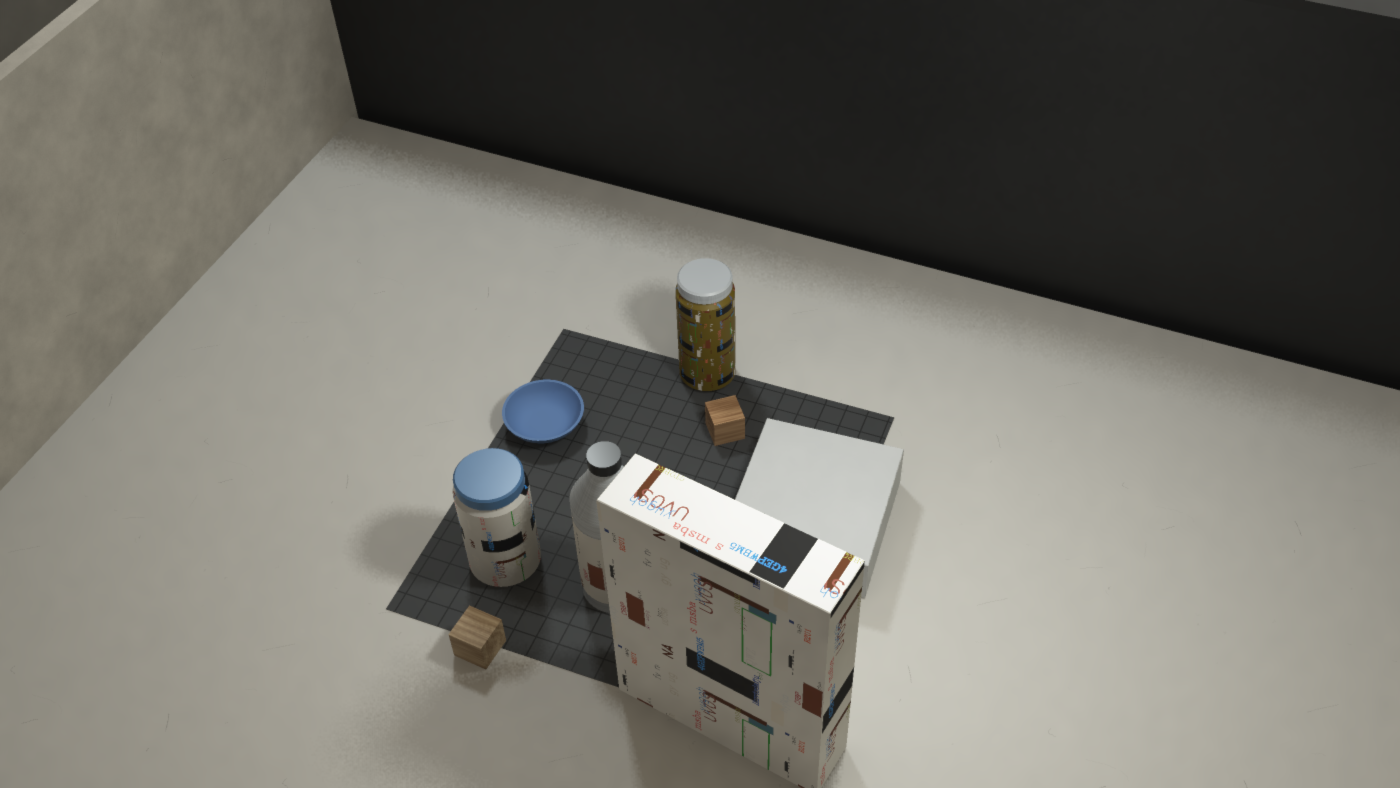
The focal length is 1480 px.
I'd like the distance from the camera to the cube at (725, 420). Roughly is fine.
It's about 1.5 meters away.
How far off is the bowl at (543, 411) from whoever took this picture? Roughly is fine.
I'd say 1.6 meters.
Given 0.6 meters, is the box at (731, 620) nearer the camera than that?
no
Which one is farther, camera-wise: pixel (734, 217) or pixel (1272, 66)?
That would be pixel (734, 217).
